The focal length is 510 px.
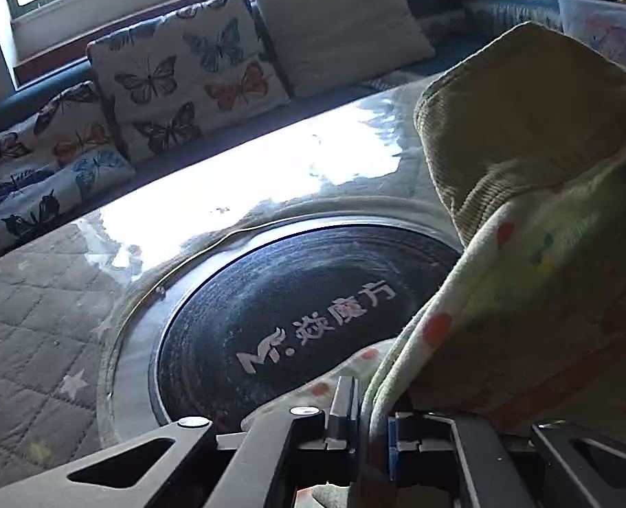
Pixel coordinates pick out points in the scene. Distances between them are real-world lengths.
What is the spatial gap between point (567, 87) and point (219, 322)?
27.2 cm

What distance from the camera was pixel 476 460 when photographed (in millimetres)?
81

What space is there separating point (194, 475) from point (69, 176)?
160.7 centimetres

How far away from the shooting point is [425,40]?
6.153 feet

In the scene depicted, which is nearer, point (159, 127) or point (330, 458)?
point (330, 458)

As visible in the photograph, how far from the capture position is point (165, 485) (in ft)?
0.232

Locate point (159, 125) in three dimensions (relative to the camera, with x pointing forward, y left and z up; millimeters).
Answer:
(1649, 526, 432)

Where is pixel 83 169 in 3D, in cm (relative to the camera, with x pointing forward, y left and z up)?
(150.5, 73.8, 27.0)

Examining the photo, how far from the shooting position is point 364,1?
5.912ft

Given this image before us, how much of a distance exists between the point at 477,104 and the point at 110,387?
288 millimetres

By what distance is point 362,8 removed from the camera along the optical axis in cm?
180.1

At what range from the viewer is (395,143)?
1.710 ft

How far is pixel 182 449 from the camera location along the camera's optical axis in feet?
0.268

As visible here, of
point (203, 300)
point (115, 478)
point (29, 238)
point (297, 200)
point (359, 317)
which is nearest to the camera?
point (115, 478)

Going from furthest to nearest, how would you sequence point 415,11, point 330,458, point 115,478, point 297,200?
point 415,11, point 297,200, point 330,458, point 115,478

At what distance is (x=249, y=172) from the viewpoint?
0.542 m

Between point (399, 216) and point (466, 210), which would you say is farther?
point (399, 216)

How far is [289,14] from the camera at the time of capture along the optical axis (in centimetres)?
175.3

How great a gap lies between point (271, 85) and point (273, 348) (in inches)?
62.62

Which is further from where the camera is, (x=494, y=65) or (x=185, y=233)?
(x=185, y=233)

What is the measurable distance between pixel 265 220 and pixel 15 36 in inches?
90.51

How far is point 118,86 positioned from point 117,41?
0.527ft

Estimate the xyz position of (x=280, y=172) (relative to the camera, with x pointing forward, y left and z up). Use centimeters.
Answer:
(52.1, 3.4, 8.3)
